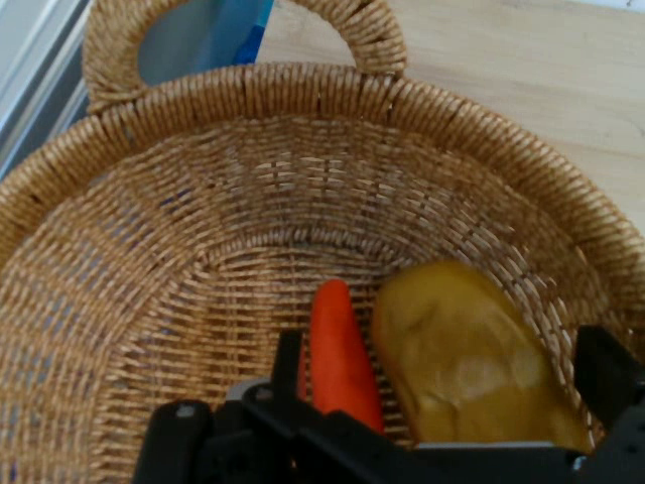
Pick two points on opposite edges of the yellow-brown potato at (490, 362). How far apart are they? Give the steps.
Actual size: about 5.0 cm
Edge pixels: (404, 406), (538, 339)
Apparent size = sqrt((538 - 404)^2 + (406 - 339)^2) = 150 px
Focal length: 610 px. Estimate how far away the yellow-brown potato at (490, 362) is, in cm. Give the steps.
Distance from the camera = focal length * actual size / apparent size = 610 * 5.0 / 150 = 20.3 cm
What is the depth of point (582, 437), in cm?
19.2
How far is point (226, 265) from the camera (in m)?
0.266
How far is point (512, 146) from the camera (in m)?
0.197
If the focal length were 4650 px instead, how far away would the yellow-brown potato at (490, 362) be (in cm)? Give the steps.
Distance from the camera = focal length * actual size / apparent size = 4650 * 5.0 / 150 = 155.0 cm
